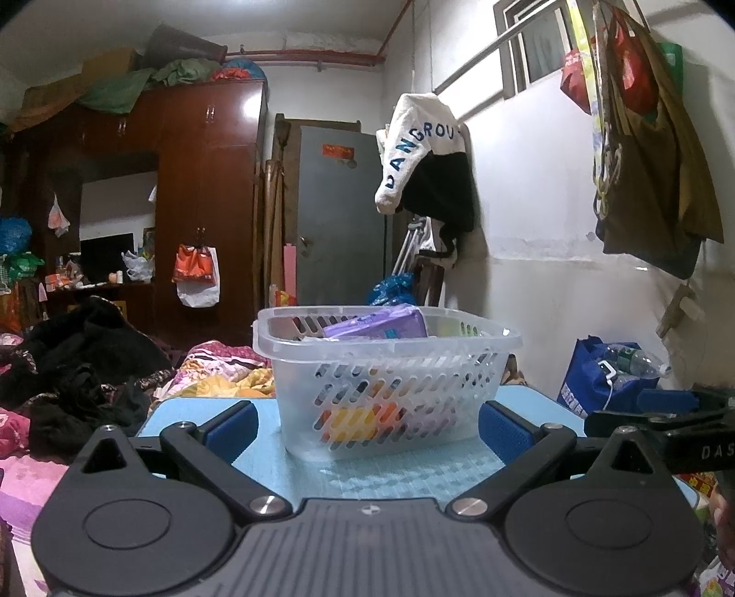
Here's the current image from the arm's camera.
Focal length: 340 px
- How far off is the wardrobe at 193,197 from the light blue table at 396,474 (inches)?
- 98.1 in
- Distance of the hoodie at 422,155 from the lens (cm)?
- 125.3 cm
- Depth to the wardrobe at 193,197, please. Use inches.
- 84.2 in
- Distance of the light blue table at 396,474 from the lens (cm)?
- 31.2 cm
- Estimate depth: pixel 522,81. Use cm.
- 106.3 cm
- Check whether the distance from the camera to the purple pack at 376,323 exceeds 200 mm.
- yes
